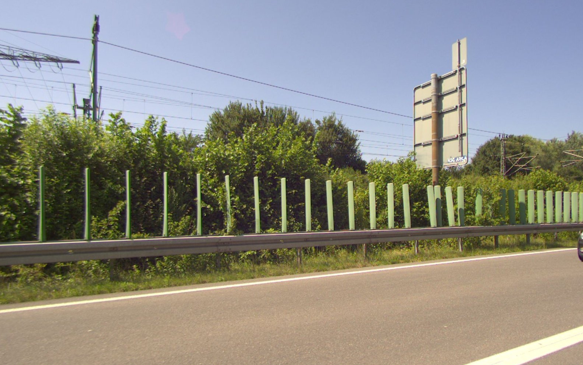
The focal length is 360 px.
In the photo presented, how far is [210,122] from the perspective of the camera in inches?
1804

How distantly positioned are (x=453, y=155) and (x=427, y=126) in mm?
1681

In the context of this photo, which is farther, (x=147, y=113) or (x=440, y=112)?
(x=440, y=112)

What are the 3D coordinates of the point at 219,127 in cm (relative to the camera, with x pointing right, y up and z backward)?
(-875, 631, -4408)

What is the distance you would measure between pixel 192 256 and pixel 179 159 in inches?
147

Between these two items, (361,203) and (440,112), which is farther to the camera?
(361,203)

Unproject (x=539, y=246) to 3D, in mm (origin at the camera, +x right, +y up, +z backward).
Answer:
(8045, -2010, -11807)

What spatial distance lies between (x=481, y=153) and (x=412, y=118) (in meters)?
65.9

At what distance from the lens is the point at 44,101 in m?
8.46

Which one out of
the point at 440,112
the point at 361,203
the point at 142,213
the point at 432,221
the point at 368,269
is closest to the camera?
the point at 368,269

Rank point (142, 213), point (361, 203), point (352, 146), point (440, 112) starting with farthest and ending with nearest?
point (352, 146) → point (361, 203) → point (440, 112) → point (142, 213)

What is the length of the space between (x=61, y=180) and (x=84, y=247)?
9.56 ft

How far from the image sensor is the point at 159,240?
6469mm

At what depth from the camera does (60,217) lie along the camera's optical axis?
7.95m

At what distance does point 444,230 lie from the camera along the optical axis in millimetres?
10773

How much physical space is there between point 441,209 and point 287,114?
6.57 meters

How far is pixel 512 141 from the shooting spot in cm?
7048

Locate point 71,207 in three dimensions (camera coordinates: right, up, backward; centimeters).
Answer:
(-506, -54, -822)

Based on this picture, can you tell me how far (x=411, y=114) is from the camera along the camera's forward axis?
14662 millimetres

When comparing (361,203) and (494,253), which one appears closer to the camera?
(494,253)

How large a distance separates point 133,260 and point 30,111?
3.81 meters

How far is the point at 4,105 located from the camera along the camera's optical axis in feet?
27.1

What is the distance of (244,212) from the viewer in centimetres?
1041
